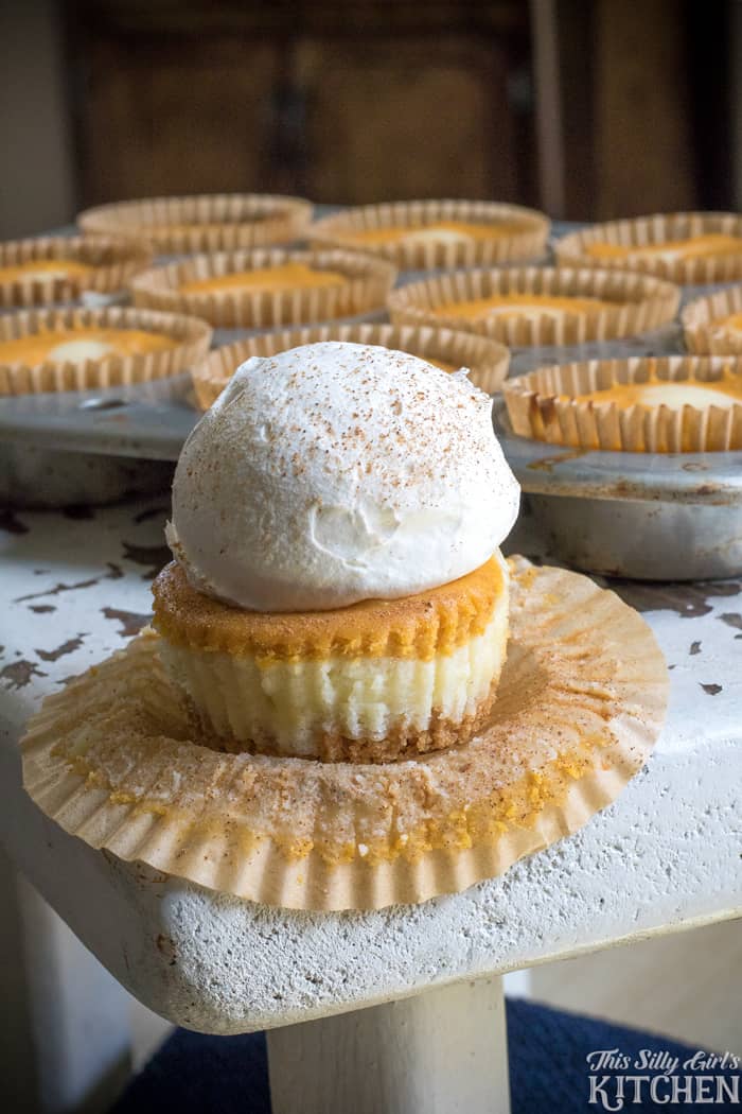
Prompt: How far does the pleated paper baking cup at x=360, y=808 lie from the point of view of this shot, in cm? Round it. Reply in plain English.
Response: 39 cm, roughly.

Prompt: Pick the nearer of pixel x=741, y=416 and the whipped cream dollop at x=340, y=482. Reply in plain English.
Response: Going with the whipped cream dollop at x=340, y=482.

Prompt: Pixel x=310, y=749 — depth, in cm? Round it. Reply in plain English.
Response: About 41 cm from the camera.

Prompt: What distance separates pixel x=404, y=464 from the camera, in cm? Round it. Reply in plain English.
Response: It's roughly 39 cm from the lens.

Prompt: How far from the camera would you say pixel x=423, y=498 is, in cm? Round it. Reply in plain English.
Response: Roughly 39 cm.

